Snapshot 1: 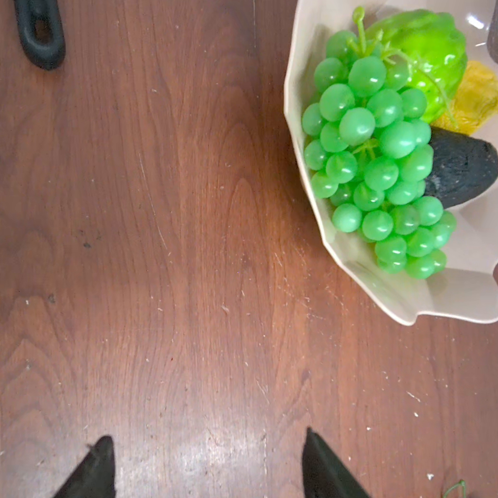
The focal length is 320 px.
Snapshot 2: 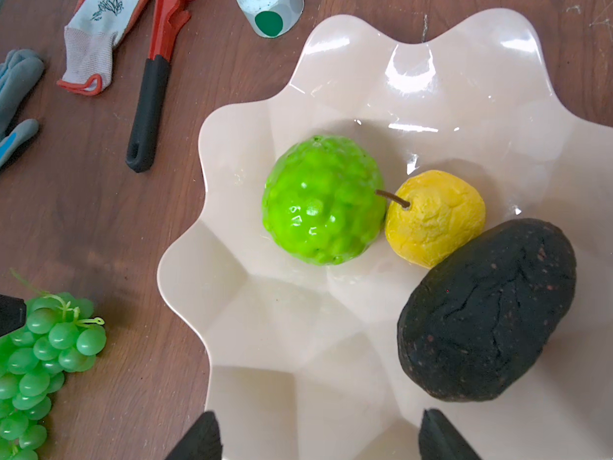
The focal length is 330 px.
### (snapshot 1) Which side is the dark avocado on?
Right.

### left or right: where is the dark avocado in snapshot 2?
Right.

